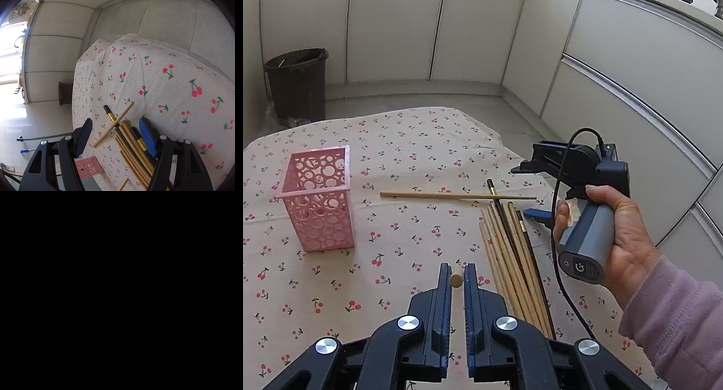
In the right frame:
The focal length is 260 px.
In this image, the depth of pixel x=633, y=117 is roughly 28in.
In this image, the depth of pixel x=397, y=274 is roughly 11in.
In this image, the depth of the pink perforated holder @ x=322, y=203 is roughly 9in.
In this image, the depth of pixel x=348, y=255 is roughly 11in.
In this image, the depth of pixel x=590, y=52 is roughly 32in.
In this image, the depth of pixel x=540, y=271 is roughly 13in.
